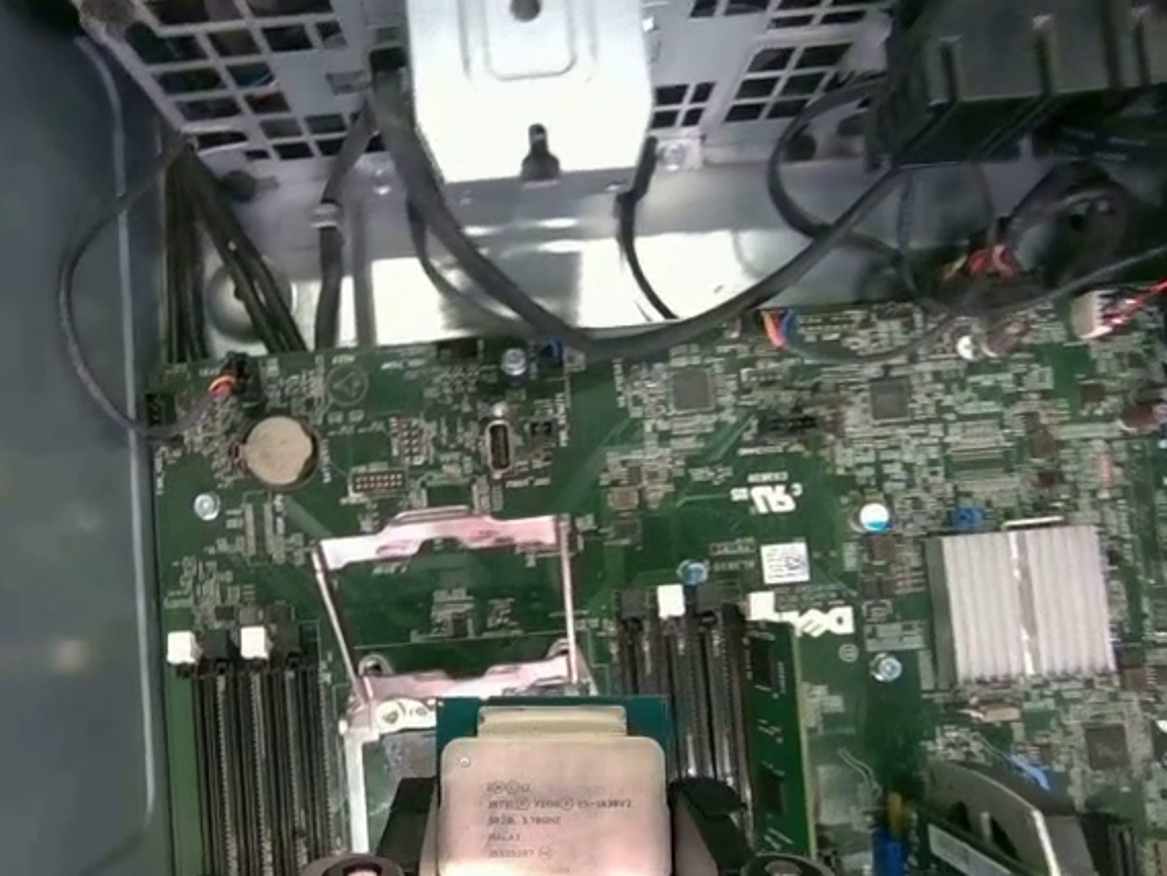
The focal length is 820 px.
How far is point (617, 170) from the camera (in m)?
0.17
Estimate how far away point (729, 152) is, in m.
0.26
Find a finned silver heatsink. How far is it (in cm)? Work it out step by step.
Location: (1018, 594)
Edge pixels: (933, 612), (1107, 597)
Apparent size = sqrt((1107 - 933)**2 + (612 - 597)**2) = 175 px
True size ~ 4.7 cm
Depth = focal length * true size / apparent size = 820 * 4.7 / 175 = 22.0 cm
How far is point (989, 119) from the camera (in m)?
0.18
